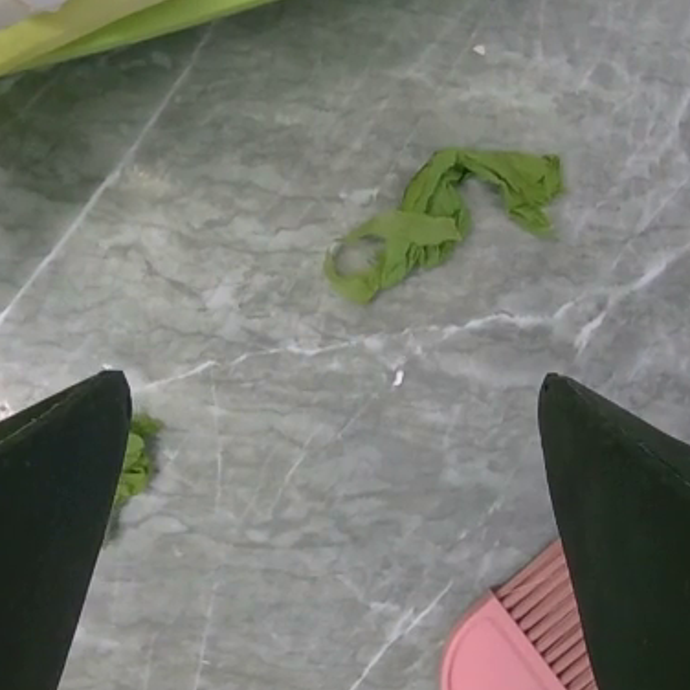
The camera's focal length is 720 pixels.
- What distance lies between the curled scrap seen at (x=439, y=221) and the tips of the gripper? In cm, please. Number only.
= 17.6
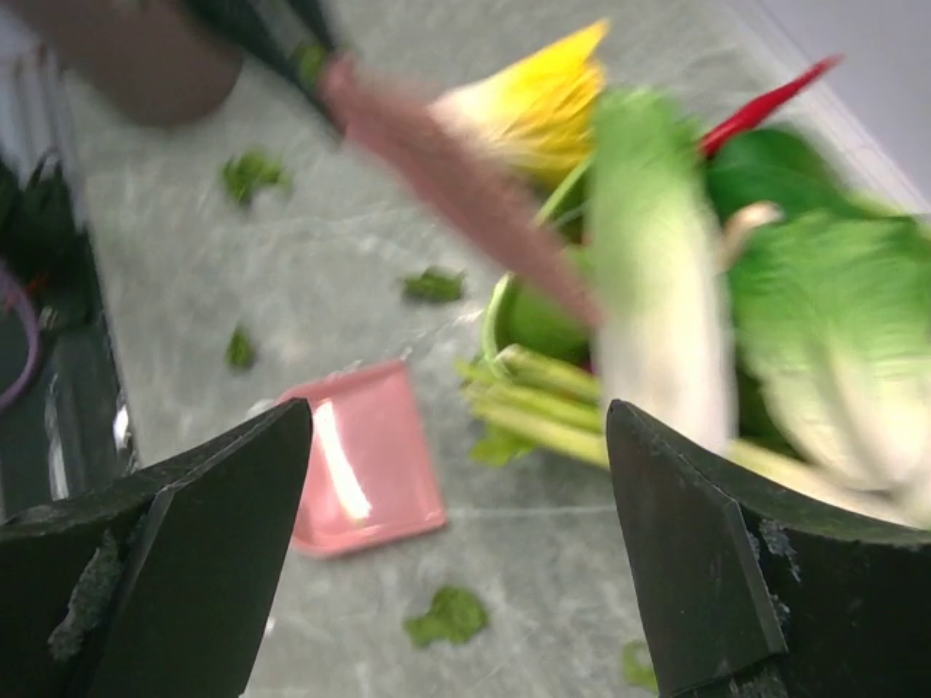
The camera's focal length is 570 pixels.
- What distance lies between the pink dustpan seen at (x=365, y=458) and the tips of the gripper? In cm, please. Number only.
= 35.3
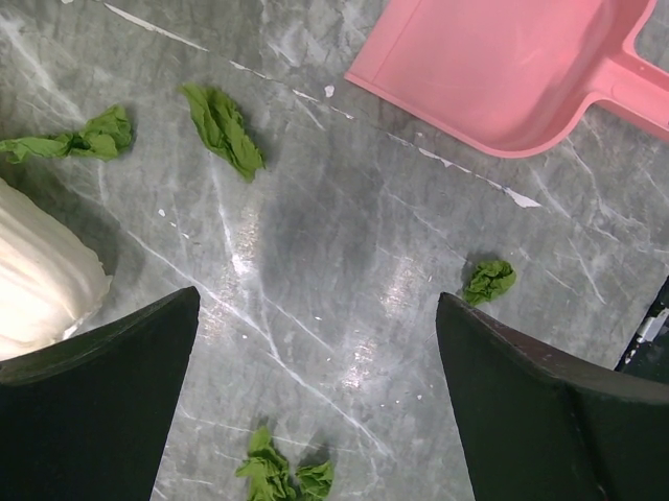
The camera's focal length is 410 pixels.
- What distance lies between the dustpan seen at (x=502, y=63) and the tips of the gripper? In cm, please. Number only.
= 19.7
